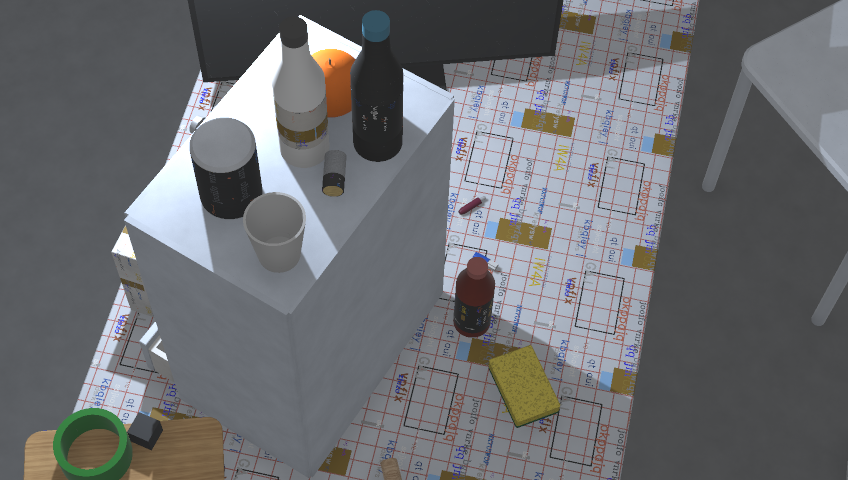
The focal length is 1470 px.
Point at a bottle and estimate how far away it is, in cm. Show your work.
Position in the image: (377, 92)
Opposite edges: (351, 86), (402, 86)
Size in the image = 402 − 351 = 51 px
Real size ≈ 5.7 cm
Depth = focal length × real size / size in the image = 1470 × 5.7 / 51 = 164.3 cm
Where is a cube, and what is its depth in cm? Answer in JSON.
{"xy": [145, 431], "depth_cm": 192.8}
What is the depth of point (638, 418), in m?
2.93
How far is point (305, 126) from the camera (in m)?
1.68
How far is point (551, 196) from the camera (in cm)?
234.5
